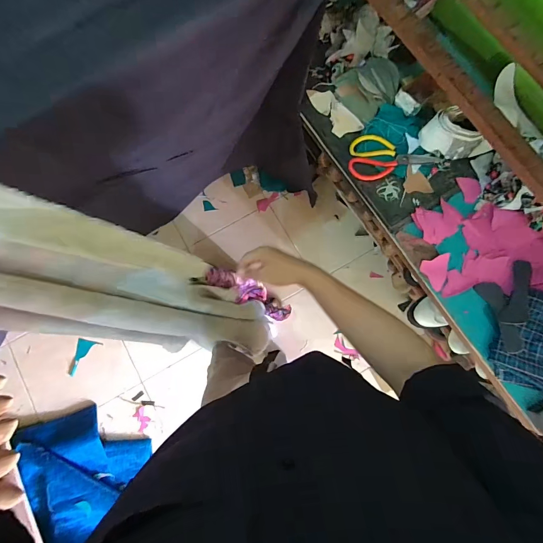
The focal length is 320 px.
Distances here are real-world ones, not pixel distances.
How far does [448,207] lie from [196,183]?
2.717 feet

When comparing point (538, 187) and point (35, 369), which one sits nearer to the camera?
point (538, 187)

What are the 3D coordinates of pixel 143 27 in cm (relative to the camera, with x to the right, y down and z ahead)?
(-24.4, -46.5, 62.2)

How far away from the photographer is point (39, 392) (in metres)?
1.30

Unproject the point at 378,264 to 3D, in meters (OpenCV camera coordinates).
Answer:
(0.450, -0.029, 1.352)

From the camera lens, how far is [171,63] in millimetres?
671

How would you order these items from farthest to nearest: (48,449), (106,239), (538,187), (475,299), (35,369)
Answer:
(35,369), (48,449), (475,299), (538,187), (106,239)

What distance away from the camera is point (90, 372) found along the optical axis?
133.1cm

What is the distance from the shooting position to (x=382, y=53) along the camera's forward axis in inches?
33.44

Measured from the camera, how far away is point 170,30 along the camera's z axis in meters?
0.64

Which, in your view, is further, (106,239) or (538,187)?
(538,187)

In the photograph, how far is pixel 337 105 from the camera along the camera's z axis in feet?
2.66

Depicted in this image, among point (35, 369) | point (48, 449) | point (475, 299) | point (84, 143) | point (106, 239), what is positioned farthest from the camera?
point (35, 369)

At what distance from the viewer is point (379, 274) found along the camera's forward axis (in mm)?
1357

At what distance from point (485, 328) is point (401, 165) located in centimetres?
41.3

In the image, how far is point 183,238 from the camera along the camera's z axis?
4.518ft

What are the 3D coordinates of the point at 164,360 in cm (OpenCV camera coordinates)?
(-45.0, 37.5, 136.2)

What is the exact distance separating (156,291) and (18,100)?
422mm

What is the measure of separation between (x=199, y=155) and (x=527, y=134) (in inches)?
34.08

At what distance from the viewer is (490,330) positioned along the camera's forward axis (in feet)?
2.29

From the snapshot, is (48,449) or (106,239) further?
(48,449)

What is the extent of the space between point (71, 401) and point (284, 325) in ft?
2.99

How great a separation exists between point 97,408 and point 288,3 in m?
1.43
